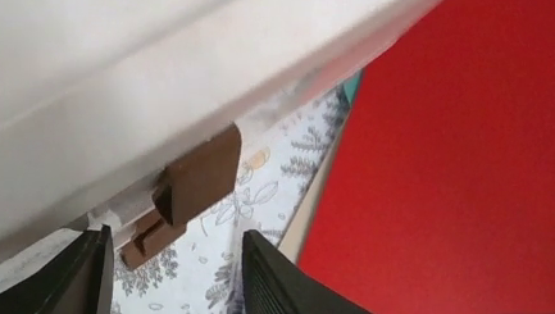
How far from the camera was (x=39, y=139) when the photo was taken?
0.302 ft

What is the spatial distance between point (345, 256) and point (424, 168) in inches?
3.14

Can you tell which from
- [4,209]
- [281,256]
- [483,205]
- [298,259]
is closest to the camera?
[4,209]

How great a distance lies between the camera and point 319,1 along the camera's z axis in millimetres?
115

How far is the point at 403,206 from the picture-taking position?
1.211ft

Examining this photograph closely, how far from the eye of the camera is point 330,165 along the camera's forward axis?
1.235 ft

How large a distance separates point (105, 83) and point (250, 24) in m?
0.031

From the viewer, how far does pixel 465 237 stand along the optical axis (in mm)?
371

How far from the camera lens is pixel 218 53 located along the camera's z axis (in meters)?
0.106

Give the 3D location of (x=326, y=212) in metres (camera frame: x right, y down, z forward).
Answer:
(0.029, 0.035, 0.359)

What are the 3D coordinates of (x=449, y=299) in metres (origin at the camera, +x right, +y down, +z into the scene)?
(0.103, 0.088, 0.359)

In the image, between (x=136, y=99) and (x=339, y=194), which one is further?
(x=339, y=194)

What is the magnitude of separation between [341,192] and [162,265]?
12.4 cm

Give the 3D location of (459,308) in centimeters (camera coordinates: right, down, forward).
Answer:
(10.9, 9.3, 35.8)

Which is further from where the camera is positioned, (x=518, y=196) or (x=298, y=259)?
(x=518, y=196)

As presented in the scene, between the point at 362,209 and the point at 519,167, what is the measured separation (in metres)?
0.109

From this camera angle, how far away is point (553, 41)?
1.369 ft

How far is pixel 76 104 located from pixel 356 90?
30.8 cm

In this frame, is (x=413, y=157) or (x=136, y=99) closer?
(x=136, y=99)

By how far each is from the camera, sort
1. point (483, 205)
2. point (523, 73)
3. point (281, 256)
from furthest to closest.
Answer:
1. point (523, 73)
2. point (483, 205)
3. point (281, 256)

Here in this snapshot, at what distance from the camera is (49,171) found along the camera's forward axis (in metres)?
0.092

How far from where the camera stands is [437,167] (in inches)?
14.97

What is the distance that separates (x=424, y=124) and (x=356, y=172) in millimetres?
58
